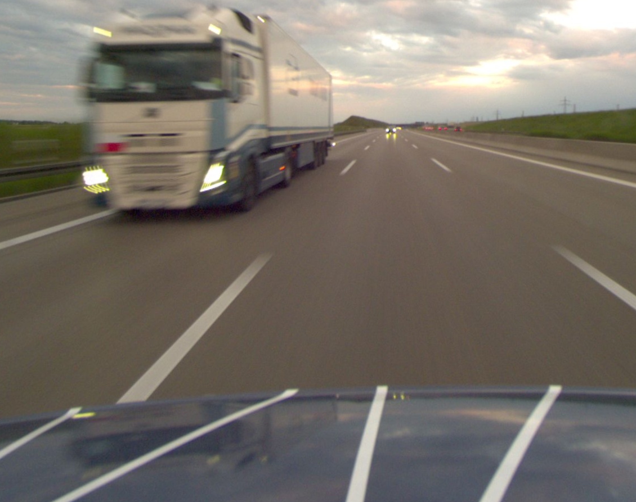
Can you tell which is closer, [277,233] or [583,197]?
[277,233]

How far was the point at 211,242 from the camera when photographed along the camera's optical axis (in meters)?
8.03

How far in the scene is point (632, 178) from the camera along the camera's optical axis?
13.1 m

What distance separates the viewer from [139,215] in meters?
8.81

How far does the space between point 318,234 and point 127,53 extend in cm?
435

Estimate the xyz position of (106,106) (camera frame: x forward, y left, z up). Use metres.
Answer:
(8.64, 3.45, 2.39)

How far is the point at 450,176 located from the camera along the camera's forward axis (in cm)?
1593

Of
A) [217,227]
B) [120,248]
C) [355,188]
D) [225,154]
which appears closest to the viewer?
[120,248]

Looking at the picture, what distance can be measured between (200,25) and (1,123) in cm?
1267

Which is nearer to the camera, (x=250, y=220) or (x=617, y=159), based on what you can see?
(x=250, y=220)

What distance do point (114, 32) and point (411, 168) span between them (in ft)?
42.4

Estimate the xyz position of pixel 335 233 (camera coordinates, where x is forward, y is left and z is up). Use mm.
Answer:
(8148, -306, 282)

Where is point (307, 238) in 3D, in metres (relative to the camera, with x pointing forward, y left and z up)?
(7.91, 0.13, 0.21)

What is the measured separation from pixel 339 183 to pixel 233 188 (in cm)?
646

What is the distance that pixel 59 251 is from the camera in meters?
8.03

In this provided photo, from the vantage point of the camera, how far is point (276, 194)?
521 inches

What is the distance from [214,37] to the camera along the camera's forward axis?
8.30 meters

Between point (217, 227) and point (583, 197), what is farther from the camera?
point (583, 197)

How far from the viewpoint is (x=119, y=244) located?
8277 mm

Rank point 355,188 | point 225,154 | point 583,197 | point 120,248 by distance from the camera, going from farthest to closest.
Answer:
point 355,188, point 583,197, point 225,154, point 120,248

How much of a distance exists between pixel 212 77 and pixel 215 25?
1.12 metres

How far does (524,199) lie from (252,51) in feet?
21.5

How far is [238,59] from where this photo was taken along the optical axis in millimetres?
9005
